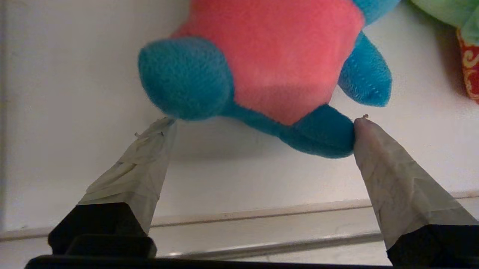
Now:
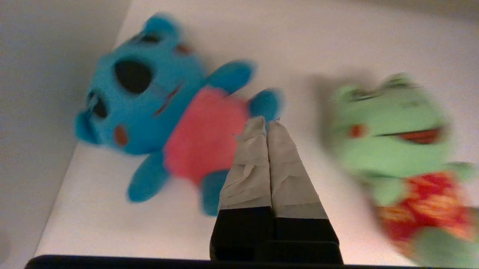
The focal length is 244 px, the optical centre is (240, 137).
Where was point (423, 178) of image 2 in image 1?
out of view
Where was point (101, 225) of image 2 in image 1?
[78, 113]
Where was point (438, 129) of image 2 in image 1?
out of view
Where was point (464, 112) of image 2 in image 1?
out of view
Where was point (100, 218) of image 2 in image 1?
[73, 104]
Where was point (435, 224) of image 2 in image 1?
out of view
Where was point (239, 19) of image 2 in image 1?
out of view
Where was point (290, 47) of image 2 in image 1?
out of view
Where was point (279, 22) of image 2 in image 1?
out of view
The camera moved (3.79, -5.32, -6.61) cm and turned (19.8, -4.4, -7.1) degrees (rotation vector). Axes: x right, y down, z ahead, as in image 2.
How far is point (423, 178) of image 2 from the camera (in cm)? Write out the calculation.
Match in image 1: out of view, so can't triangulate
Depth ≈ 20.6 cm
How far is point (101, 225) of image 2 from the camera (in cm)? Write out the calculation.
Match in image 1: (78, 113)
Lens distortion: small
Corrected for the turn = (78, 113) rotated by (-19.8, 4.4, 7.1) degrees = (101, 179)
Shift in y = 179 - 225 = -46 px
Pixels from centre = 179 - 137 = 42 px
Depth = (focal length · move down - pixels from centre · move ahead) / shift = (244 · (-5.32) - 42 · (-6.61)) / (-46) = (-1298.08 - (-277.62)) / (-46) = -1020.46 / (-46) = 22.2 cm
